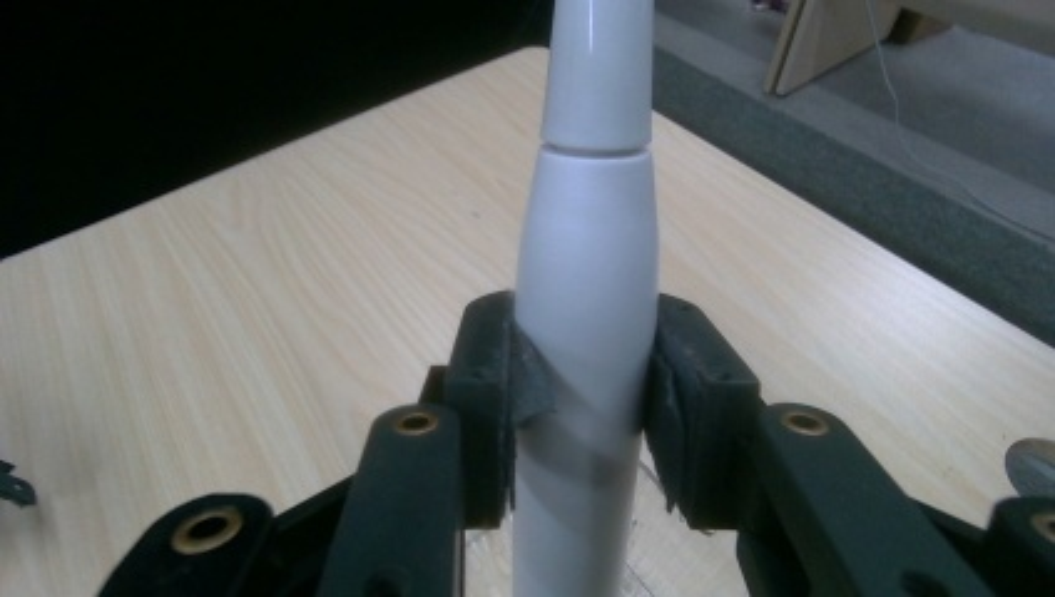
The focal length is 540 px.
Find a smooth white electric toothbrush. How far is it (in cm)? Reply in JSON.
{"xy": [588, 274], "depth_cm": 8.3}
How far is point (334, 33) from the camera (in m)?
0.565
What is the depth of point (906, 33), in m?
1.548
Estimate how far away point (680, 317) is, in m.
0.092
